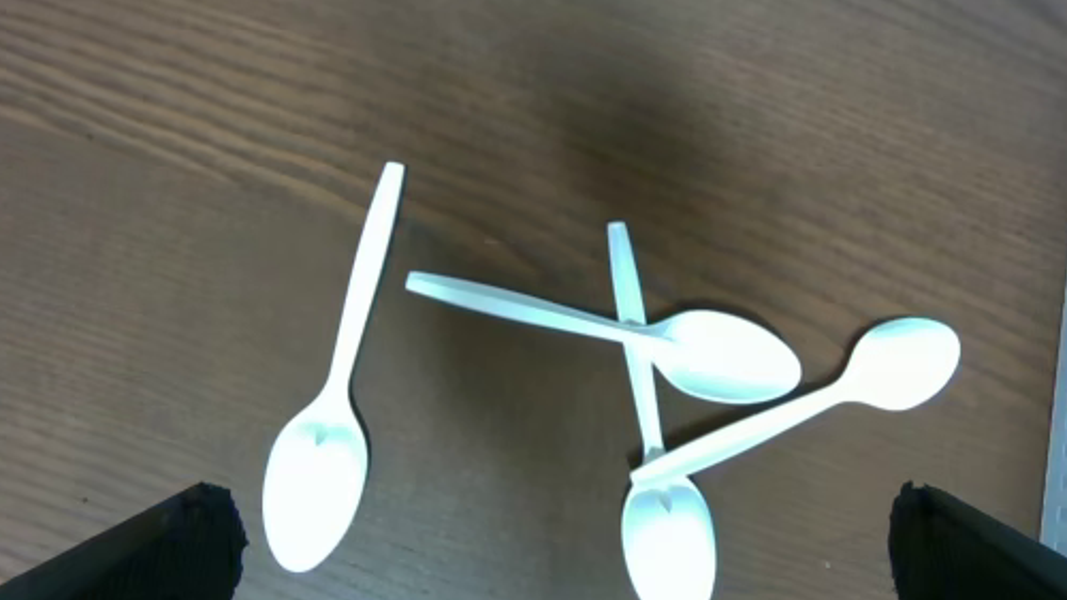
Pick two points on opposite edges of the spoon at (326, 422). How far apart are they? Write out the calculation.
True size: about 16.7 cm
Edge pixels: (294, 571), (382, 171)
Apparent size = sqrt((382 - 294)^2 + (571 - 171)^2) = 410 px
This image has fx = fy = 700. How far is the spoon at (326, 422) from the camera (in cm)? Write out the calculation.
Depth = focal length * true size / apparent size = 700 * 16.7 / 410 = 28.5 cm
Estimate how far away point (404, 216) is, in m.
0.30
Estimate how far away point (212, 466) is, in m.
0.27
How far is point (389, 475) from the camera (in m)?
0.27
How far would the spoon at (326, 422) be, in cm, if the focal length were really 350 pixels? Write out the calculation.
Depth = focal length * true size / apparent size = 350 * 16.7 / 410 = 14.3 cm
